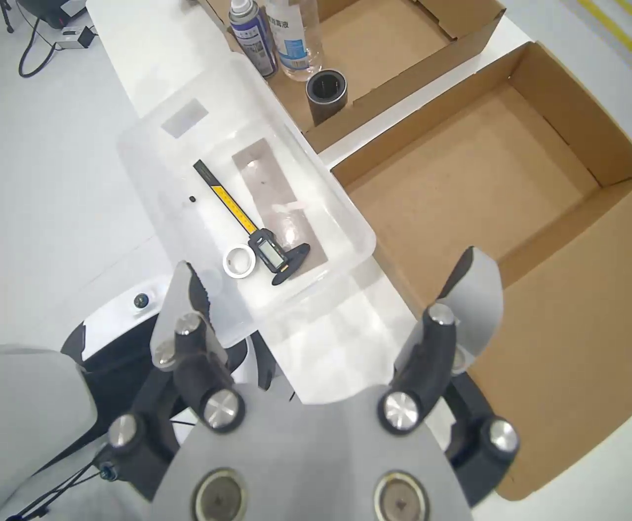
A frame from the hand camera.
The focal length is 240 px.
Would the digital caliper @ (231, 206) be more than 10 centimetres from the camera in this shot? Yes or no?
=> Yes.
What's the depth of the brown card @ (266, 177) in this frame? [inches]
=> 13.9 inches.
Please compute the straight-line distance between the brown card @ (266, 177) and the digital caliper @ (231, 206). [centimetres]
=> 6.8 centimetres.
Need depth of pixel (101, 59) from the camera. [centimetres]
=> 141.7 centimetres.
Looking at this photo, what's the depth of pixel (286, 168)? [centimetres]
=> 35.1 centimetres.
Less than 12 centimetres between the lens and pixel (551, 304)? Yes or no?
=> No.
